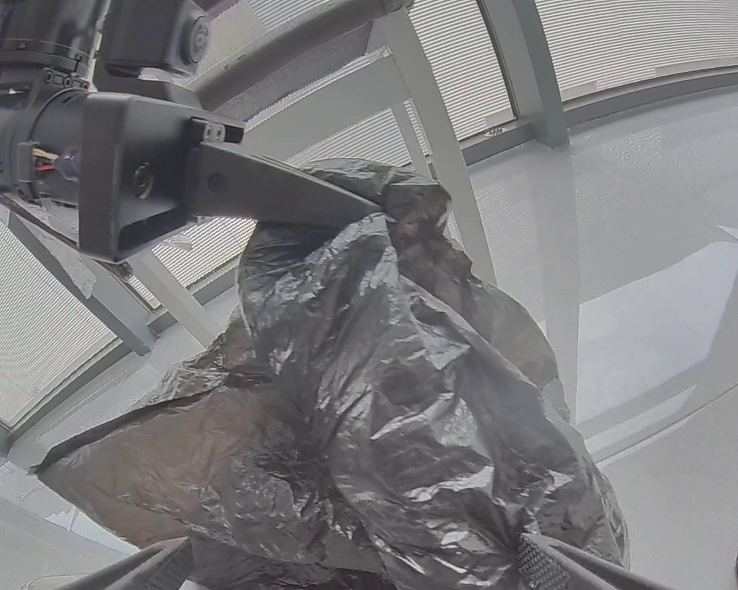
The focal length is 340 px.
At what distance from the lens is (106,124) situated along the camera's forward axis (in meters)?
0.077

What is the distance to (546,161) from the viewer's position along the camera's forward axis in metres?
0.897

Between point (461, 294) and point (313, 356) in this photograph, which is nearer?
point (313, 356)

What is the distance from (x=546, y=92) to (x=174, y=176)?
41.60 inches

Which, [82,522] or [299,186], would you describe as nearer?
[299,186]

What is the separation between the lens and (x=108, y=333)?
1.121 meters

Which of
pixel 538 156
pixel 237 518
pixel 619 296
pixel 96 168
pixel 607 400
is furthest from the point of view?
pixel 538 156

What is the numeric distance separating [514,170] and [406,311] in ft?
3.190

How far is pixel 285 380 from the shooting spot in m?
0.109

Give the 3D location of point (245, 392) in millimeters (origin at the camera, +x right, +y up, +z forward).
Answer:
(-51, -39, 132)

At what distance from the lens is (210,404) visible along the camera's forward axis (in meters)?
0.128

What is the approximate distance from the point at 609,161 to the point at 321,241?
957mm

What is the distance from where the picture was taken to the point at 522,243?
660mm

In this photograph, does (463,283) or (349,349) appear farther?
(463,283)

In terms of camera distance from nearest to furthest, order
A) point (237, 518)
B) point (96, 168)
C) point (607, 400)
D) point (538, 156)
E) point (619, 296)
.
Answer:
point (96, 168) < point (237, 518) < point (607, 400) < point (619, 296) < point (538, 156)

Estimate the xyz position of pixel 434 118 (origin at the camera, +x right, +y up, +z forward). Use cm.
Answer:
(5.6, 15.4, 29.1)

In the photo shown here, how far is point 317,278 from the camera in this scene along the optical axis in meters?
0.112

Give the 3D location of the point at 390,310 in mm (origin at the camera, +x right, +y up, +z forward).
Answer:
(6, -5, 102)

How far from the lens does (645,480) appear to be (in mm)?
268

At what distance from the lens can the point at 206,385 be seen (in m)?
0.133

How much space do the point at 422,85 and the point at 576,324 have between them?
0.382m

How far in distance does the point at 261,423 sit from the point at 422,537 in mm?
82

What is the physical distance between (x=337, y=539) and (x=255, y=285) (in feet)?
0.331
